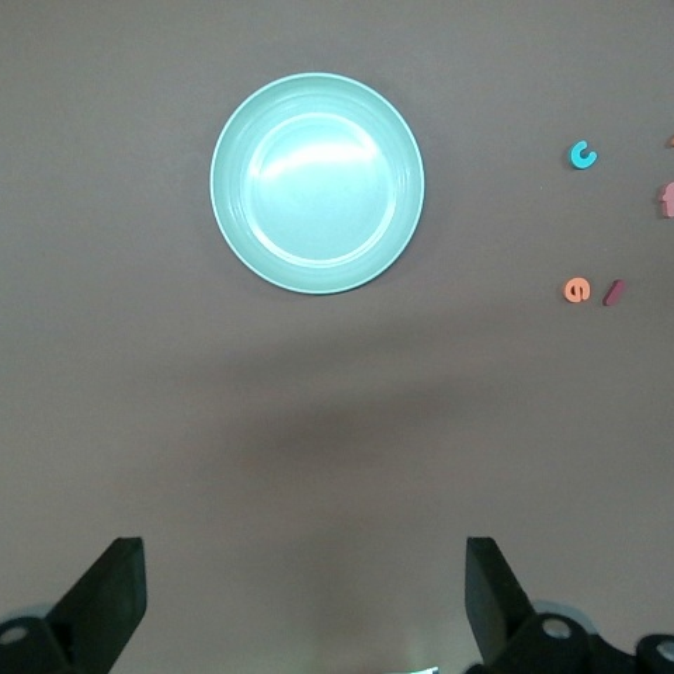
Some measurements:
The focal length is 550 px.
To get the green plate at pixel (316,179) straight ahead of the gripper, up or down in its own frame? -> Up.
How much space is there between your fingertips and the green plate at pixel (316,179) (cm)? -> 42 cm.
